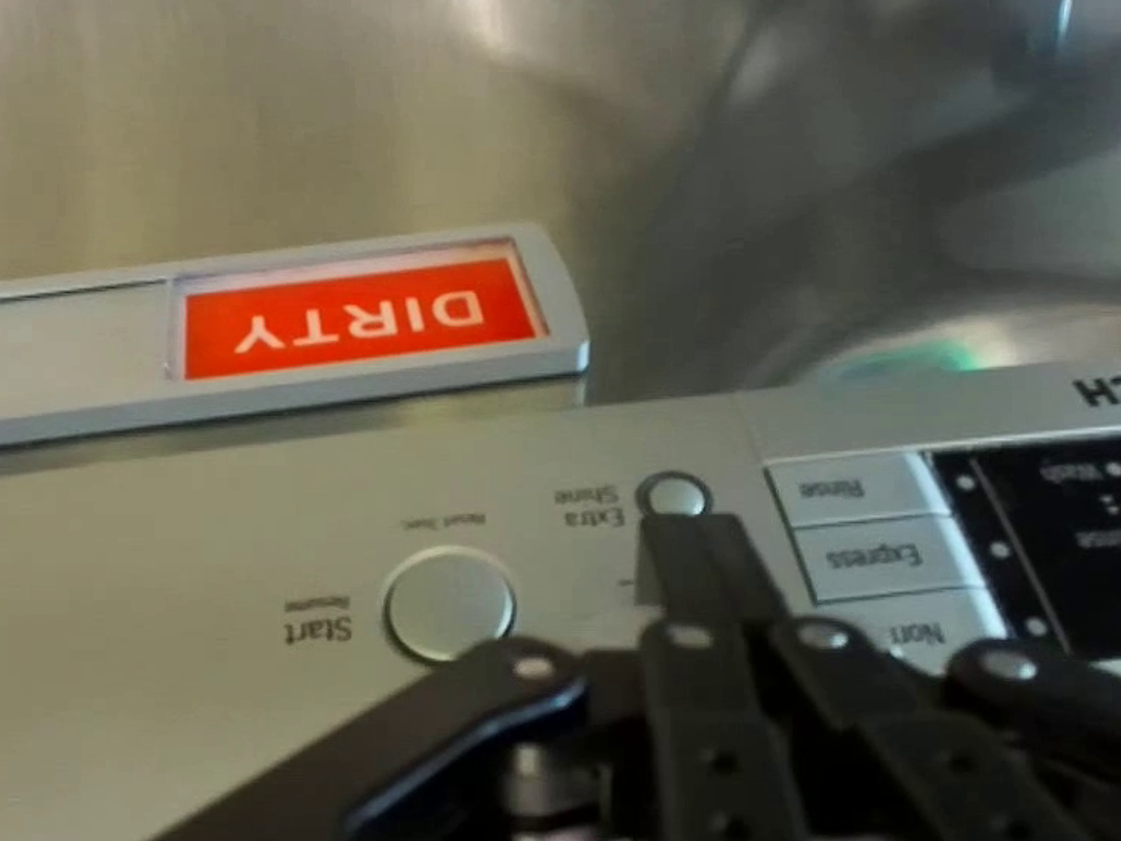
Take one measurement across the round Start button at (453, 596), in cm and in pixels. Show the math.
Physical span: about 2.3 cm
Opposite edges: (385, 630), (507, 571)
Apparent span = sqrt((507 - 385)^2 + (630 - 571)^2) = 136 px
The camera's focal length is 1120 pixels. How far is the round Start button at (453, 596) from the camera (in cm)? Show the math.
Distance from the camera = focal length * physical span / apparent span = 1120 * 2.3 / 136 = 18.9 cm
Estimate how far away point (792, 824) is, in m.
0.090
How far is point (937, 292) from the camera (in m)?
0.278
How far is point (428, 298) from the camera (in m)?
0.253
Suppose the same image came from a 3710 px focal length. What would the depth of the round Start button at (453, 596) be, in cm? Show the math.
Distance from the camera = focal length * physical span / apparent span = 3710 * 2.3 / 136 = 62.7 cm
